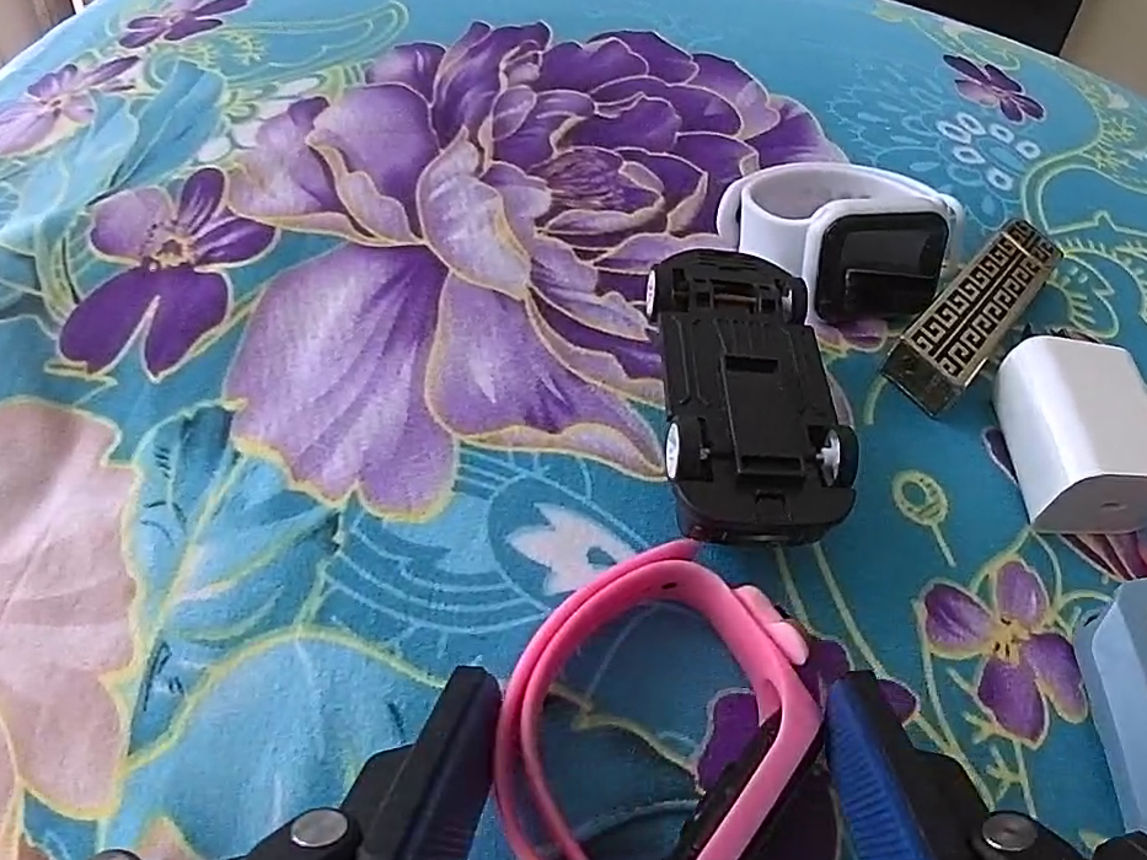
1. If you faced the camera, which of your ears, left or right, would be farther from the pink watch?
right
2. Zoomed in at the top of this image and scrolling down, which of the black toy car or the pink watch comes into view first?
the black toy car
3. Were the photo printed and hung upside down on a wall, which of the black toy car or the pink watch would be seen nearer the ceiling?
the pink watch
4. Which half of the photo would a careless crop have to discard to lose the black toy car, right or left?
right
5. Gust hitting the black toy car on its outward-facing side: would it move right or left in the photo?
left
